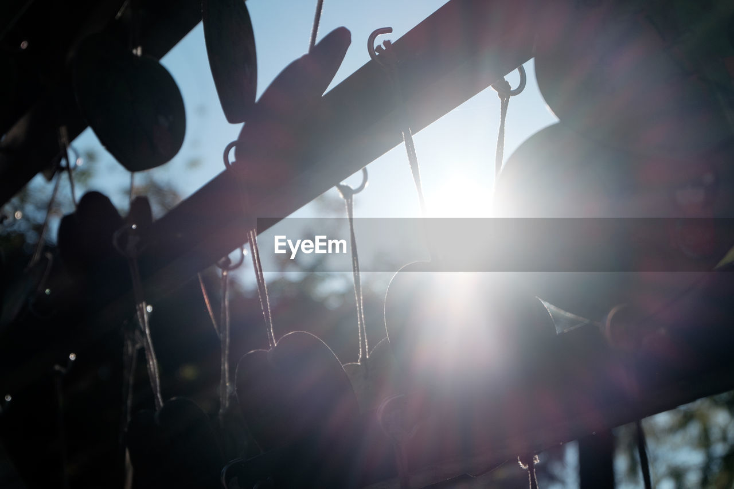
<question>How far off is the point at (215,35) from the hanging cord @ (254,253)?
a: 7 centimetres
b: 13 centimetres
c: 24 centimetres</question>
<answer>b</answer>
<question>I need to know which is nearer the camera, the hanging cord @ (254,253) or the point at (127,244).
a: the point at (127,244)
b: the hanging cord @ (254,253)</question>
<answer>b</answer>
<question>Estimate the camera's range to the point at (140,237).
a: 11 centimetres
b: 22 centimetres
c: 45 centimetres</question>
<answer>c</answer>
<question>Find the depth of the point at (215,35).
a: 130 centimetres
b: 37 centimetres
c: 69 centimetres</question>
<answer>b</answer>
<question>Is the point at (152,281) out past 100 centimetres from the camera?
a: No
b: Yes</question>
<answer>a</answer>
